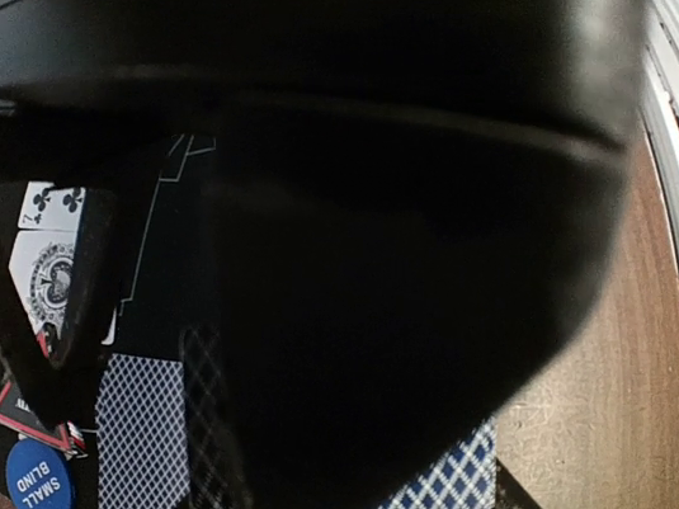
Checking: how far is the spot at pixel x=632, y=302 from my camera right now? Around 17.8 cm.
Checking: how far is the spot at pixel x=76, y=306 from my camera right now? Around 9.4 cm.
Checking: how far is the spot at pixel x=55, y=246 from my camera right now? Around 20.3 cm.
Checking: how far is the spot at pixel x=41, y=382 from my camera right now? Around 8.1 cm.
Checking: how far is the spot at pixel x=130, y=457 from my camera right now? Around 16.3 cm.
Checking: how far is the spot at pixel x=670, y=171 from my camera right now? Around 19.9 cm.
